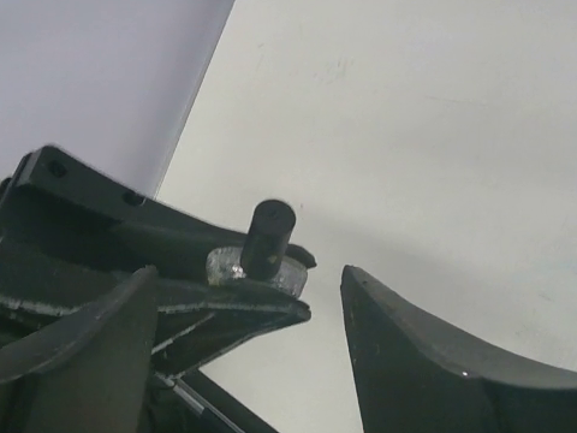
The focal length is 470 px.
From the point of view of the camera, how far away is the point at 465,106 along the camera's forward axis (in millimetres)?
546

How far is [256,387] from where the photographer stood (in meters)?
0.607

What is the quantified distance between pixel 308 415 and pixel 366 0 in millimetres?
551

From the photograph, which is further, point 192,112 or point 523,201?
point 192,112

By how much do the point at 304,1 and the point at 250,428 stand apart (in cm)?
61.8

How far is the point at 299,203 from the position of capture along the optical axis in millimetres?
638

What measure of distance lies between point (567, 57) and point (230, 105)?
1.505 feet

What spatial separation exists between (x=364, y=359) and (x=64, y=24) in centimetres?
72.2

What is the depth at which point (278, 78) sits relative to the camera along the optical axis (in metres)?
0.712

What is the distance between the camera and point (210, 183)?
738 mm

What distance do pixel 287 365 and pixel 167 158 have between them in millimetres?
462

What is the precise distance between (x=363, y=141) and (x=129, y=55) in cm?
42.5

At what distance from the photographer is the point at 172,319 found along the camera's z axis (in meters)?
0.179

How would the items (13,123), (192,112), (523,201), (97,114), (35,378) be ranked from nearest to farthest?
(35,378)
(523,201)
(13,123)
(97,114)
(192,112)

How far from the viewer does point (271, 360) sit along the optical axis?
1.983ft

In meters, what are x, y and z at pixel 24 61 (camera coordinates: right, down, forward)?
(-0.376, -0.220, 0.640)

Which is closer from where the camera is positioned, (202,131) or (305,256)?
(305,256)

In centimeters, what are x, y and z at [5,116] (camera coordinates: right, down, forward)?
(-40.5, -14.4, 64.0)

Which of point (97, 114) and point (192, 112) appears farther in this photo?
point (192, 112)

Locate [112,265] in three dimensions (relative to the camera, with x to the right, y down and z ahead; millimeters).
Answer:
(-72, 20, 187)

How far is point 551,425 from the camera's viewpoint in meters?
0.051

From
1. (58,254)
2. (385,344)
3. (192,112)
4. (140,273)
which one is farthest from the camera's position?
(192,112)

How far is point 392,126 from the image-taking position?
59.1cm
